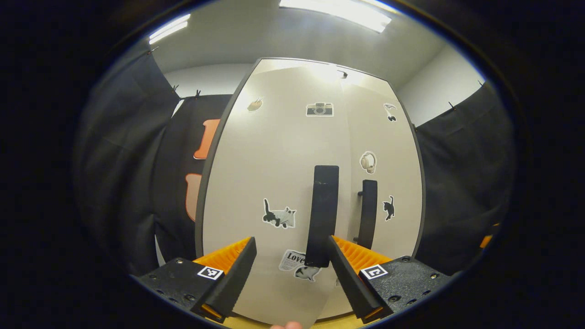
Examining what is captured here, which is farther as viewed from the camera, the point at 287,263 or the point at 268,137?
the point at 268,137

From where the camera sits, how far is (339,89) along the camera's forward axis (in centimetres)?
33.1

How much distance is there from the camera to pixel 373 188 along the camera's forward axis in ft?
0.675

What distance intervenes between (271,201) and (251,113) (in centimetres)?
20.9

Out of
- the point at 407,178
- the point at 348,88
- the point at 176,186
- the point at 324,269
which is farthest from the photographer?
the point at 176,186

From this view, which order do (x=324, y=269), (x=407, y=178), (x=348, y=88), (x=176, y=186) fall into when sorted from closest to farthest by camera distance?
(x=324, y=269), (x=407, y=178), (x=348, y=88), (x=176, y=186)

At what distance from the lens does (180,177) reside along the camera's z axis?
65.3 centimetres

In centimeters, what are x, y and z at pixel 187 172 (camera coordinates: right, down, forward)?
(-58.3, 3.4, 67.1)

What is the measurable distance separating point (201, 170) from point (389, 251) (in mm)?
866

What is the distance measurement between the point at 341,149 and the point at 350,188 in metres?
0.083

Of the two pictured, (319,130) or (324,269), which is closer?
(324,269)

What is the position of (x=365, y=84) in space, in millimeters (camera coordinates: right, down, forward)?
(248, -314, 370)

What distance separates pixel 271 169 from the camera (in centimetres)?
24.6

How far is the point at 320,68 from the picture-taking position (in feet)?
1.250

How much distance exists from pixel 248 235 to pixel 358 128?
1.059 ft

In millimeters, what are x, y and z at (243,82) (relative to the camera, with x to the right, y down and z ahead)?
(-135, -267, 332)

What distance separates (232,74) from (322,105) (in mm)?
1816

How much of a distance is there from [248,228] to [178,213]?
2.338 feet

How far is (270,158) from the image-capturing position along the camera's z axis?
252 millimetres

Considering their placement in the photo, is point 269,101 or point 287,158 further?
point 269,101

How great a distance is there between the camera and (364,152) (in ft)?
0.876

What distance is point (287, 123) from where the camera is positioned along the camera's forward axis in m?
0.278

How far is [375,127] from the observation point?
11.52 inches
